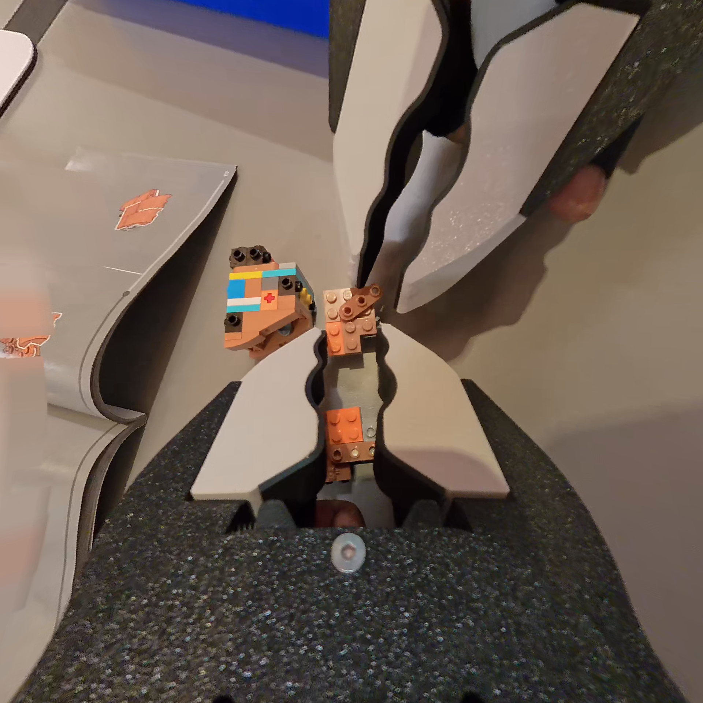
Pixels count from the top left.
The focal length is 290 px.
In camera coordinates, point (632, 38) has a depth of 6.3cm.
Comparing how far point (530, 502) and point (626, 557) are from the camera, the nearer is point (530, 502).
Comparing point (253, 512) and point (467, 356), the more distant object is point (467, 356).
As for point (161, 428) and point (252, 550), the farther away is point (161, 428).
